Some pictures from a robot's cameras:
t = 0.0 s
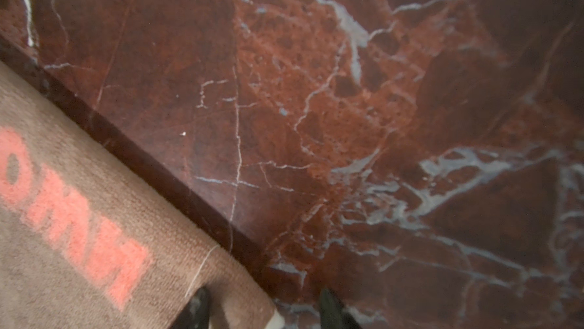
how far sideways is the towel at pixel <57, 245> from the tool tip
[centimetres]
9.8 cm left

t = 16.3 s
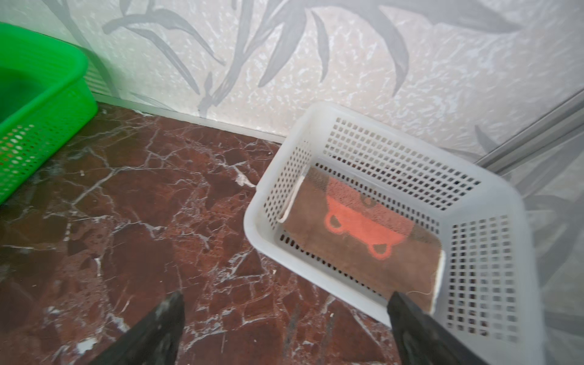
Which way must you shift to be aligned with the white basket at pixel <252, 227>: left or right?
left

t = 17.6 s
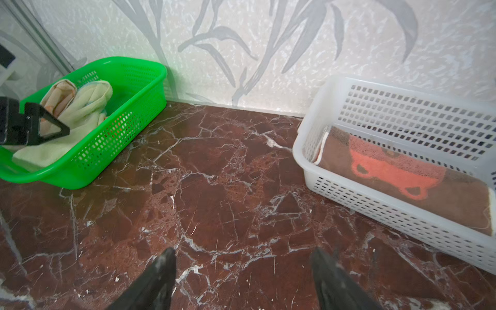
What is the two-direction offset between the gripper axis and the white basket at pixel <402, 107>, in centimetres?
32.7 cm right, 1.1 cm up

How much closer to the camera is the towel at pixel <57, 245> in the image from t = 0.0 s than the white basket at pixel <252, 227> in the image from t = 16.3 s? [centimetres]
13.7 cm

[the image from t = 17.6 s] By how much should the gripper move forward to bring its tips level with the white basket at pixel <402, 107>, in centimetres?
28.9 cm

